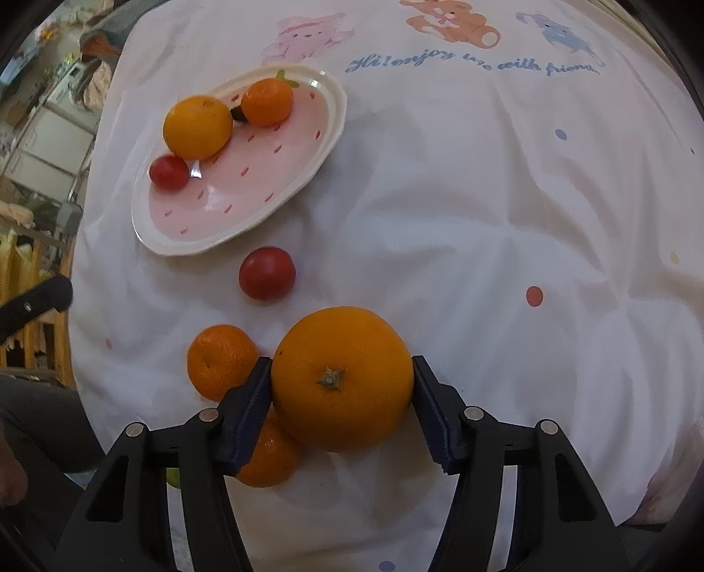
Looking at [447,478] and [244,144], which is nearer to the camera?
[447,478]

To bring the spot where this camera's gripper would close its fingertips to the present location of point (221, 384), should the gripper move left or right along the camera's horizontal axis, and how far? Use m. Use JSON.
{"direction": "left", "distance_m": 0.064}

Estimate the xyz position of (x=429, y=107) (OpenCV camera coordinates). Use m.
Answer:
(0.062, -0.129, 0.149)

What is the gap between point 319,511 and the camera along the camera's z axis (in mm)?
113

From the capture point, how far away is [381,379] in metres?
0.09

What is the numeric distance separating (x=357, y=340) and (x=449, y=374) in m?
0.05

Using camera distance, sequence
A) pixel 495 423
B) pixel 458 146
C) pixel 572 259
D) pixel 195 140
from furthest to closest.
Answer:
pixel 195 140 → pixel 458 146 → pixel 572 259 → pixel 495 423

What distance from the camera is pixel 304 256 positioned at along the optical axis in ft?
0.51

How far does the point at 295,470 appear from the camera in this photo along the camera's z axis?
0.12 m

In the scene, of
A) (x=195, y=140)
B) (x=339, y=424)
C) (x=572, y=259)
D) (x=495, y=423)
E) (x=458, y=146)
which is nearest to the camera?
(x=495, y=423)

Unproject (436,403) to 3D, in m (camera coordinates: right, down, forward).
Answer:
(0.032, 0.037, 0.081)

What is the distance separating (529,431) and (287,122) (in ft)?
0.81

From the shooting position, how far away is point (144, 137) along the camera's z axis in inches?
8.64

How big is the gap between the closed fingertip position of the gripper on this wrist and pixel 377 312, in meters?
0.03

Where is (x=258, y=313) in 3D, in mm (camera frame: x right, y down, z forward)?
(-49, 13, 156)

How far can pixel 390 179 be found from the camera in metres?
0.15

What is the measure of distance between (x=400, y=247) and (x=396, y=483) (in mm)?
123

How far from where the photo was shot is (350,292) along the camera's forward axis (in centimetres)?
14.2

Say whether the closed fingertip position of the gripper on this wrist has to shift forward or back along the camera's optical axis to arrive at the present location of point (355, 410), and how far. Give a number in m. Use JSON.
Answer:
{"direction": "back", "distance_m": 0.041}

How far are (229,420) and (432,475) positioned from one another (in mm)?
101

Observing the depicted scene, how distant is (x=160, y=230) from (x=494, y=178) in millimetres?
236

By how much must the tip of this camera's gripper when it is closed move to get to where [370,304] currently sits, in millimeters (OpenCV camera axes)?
(14, -31, 9)

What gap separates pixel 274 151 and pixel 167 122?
10.1cm

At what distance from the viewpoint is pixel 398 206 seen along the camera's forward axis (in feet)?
0.47

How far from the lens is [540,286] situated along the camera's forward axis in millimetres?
113

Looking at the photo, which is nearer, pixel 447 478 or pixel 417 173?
pixel 447 478
